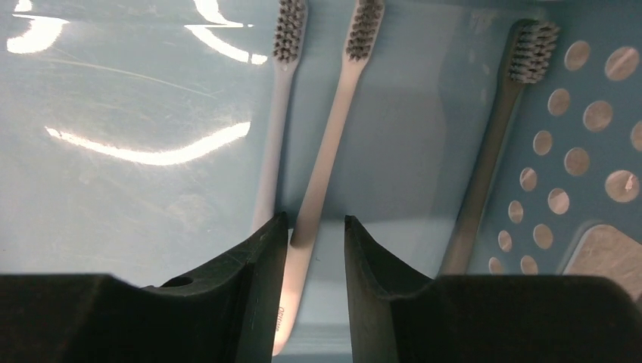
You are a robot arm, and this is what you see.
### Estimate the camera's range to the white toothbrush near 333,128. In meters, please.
Approximately 0.131 m.

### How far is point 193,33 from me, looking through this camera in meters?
It's about 0.112 m away.

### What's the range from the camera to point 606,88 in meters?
Estimated at 0.092 m.

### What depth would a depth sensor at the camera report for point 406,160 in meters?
About 0.140 m from the camera.

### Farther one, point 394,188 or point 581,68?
Point 394,188 is deeper.

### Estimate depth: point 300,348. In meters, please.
It's about 0.192 m away.

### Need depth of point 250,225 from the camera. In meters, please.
I'd say 0.151 m.

